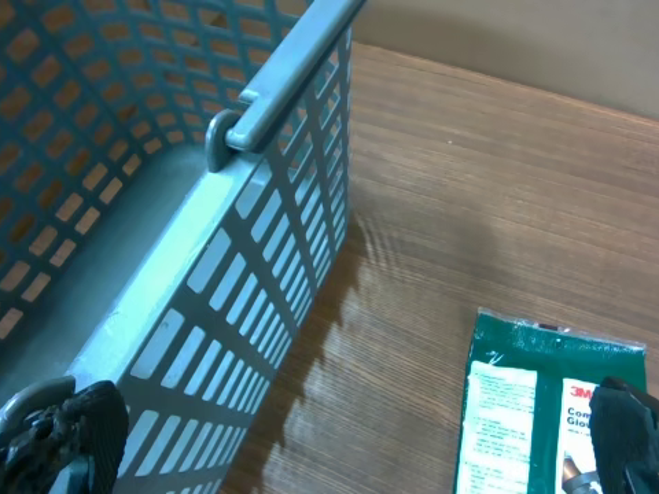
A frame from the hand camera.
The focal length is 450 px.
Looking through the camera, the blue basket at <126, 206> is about 46.6 centimetres away.
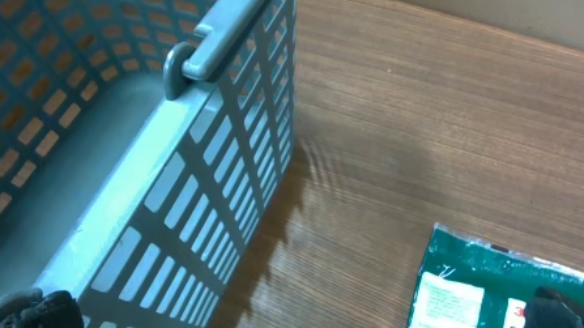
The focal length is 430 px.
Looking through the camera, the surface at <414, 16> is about 52.9 centimetres away.
